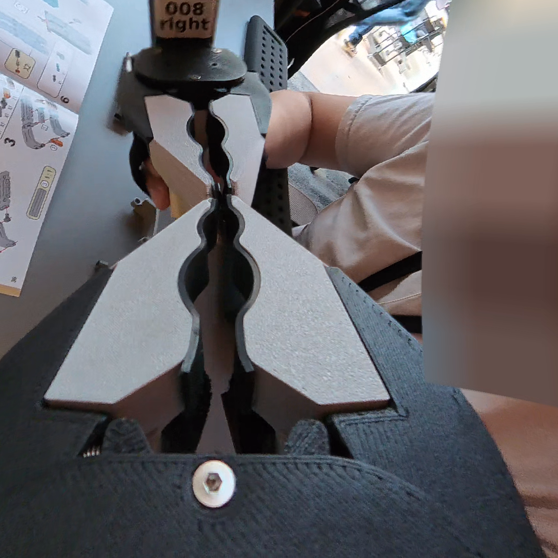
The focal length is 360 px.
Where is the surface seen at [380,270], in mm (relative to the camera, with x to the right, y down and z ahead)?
(101, -12, 392)

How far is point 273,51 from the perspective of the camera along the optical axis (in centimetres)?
61.9

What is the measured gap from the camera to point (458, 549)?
5.2 centimetres

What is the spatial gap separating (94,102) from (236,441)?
0.36m

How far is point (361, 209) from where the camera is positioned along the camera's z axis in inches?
16.79

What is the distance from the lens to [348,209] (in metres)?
0.44

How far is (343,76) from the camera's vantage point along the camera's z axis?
3270 mm

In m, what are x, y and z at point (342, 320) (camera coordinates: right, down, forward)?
(0.013, 0.009, 0.085)

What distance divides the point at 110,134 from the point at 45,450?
0.35 m

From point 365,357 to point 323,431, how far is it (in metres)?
0.02

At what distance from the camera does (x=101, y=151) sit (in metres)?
0.32

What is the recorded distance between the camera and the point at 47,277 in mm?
256

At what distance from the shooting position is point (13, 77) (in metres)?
0.26

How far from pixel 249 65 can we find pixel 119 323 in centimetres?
60.7

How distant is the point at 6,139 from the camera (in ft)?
0.78

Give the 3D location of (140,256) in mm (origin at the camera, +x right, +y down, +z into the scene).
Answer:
(-39, -6, 96)

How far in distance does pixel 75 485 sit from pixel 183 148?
15.1cm
